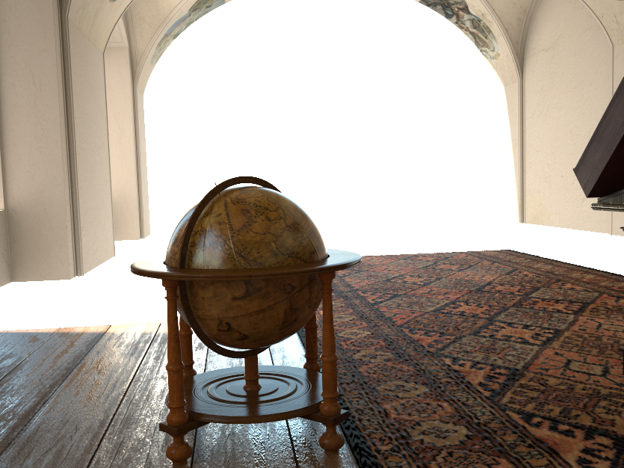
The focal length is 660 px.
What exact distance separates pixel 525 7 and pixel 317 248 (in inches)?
686

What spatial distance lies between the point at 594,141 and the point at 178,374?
307 cm

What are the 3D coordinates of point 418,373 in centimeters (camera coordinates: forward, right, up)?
(468, 75, -98)

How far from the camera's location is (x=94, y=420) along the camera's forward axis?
3972 mm

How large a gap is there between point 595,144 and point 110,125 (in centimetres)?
1551

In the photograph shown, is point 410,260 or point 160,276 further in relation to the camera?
point 410,260

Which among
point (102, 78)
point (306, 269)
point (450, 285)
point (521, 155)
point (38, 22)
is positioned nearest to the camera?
point (306, 269)

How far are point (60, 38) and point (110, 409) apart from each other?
7.98 m

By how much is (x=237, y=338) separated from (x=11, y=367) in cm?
276

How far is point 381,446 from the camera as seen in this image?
3.42 metres

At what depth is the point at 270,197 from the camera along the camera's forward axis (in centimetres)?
350

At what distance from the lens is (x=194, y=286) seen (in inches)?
131

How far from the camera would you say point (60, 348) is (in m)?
5.85

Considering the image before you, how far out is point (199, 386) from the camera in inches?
150

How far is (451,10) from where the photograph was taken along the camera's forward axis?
20.1 metres

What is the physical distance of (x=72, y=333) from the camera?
6455 millimetres

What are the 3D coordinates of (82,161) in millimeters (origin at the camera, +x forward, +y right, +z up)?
(11238, -3927, 1246)

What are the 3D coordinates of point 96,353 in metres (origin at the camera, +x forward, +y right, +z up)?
(5.62, -1.85, -1.02)

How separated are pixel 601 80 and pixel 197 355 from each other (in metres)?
13.5

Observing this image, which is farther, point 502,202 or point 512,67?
point 502,202

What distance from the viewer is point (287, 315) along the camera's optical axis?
11.2ft

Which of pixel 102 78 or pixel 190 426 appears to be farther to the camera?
pixel 102 78

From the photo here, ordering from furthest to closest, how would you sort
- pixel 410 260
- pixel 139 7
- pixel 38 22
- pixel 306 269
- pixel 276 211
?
1. pixel 139 7
2. pixel 410 260
3. pixel 38 22
4. pixel 276 211
5. pixel 306 269
